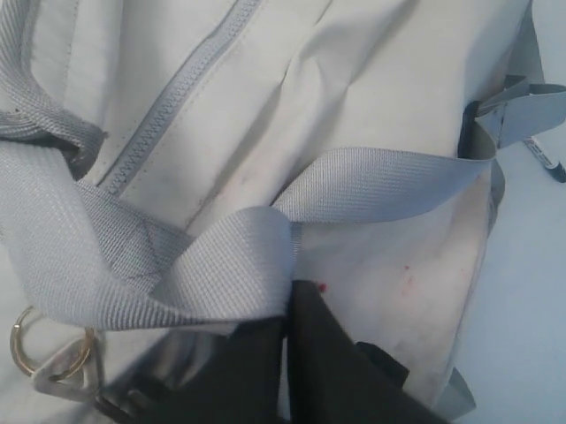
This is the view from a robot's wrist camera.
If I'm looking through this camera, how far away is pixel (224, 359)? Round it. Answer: 8 centimetres.
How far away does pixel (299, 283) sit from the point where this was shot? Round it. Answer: 11 centimetres.
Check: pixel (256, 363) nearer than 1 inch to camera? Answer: No.
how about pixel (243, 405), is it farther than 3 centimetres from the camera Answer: Yes.
